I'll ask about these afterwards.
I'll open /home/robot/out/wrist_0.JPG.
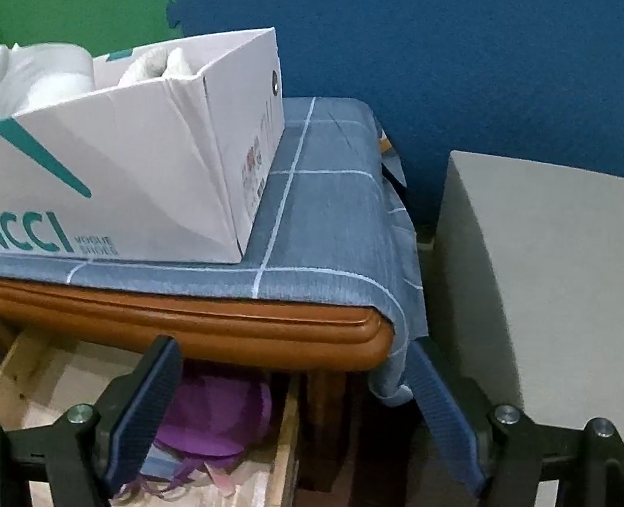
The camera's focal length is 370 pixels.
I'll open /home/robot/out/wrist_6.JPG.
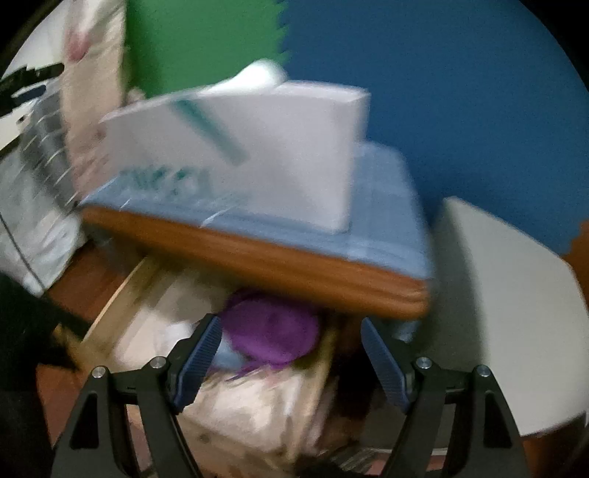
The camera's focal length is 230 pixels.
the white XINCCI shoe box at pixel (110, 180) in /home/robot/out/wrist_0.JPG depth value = 7in.
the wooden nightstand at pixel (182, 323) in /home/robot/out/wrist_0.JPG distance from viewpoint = 7in.
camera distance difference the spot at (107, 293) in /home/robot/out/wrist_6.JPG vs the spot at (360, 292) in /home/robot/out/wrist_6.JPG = 20in.
